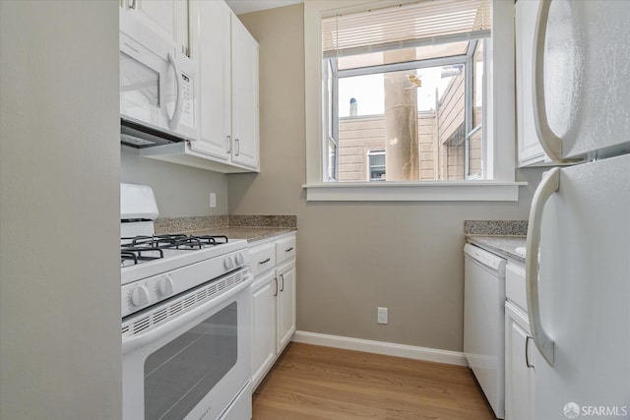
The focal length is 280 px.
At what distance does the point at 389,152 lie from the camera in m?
2.34

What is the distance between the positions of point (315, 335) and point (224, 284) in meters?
1.34

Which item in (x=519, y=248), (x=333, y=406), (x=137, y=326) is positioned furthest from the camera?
(x=333, y=406)

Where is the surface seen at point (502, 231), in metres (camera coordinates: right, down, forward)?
(1.32, 0.15, 1.98)

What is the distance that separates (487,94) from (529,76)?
0.33 m

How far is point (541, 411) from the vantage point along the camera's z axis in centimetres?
66

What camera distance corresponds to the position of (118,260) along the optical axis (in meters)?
0.53

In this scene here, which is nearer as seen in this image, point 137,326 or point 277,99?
point 137,326

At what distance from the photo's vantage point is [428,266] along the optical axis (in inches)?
82.4

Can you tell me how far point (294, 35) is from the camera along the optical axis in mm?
2326

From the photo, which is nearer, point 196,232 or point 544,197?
point 544,197

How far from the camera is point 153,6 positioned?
1305 millimetres

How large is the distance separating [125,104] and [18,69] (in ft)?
2.71

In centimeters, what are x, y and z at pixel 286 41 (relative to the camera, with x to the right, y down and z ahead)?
(-23, -140, 234)

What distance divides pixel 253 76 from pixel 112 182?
2.07 metres

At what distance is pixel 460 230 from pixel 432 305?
23.3 inches

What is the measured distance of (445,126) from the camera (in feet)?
7.53

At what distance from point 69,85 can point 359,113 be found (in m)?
2.23

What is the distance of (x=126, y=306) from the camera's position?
77cm

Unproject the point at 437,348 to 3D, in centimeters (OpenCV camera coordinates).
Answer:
(91, 103, 208)

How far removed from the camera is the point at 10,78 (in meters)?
0.36

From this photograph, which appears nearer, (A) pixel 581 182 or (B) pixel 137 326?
(A) pixel 581 182

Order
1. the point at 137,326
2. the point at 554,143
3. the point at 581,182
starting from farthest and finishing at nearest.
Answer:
the point at 137,326 → the point at 554,143 → the point at 581,182
